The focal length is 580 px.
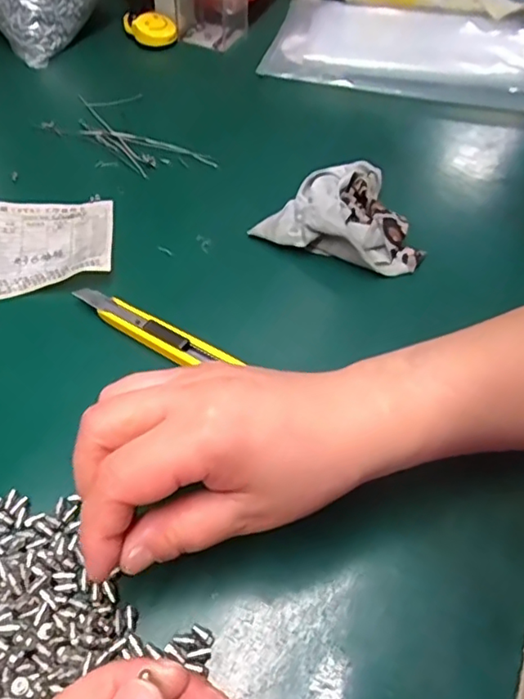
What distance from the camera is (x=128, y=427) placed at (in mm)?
218

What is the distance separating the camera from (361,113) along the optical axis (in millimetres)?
528

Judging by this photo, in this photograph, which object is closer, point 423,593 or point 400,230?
point 423,593

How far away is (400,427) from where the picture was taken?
23.5 centimetres

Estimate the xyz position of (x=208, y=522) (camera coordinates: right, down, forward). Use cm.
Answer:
(-2.1, 6.7, 22.3)

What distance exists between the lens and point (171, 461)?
0.673 ft

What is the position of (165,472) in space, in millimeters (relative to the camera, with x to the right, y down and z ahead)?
(-34, 44, 206)

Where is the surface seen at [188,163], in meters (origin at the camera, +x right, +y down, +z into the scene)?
(-0.059, -0.149, 0.465)

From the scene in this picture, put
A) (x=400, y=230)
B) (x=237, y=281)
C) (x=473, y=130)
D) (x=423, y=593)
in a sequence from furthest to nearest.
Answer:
(x=473, y=130) > (x=237, y=281) > (x=400, y=230) > (x=423, y=593)

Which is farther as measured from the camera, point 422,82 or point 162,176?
point 422,82

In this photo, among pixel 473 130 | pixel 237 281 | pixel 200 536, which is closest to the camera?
pixel 200 536

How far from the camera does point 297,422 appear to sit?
8.58 inches

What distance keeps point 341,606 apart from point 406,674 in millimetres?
36

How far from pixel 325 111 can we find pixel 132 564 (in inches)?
18.23

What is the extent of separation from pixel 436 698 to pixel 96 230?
1.100 feet

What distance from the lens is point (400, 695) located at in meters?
0.23

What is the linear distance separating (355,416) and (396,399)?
0.02 metres

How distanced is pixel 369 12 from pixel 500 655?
618mm

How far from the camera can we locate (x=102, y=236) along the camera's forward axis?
0.39 meters

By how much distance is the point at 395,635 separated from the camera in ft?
0.81

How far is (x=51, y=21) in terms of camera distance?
0.56 m

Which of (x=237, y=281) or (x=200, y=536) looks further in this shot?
(x=237, y=281)

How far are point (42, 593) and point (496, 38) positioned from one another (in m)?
0.63
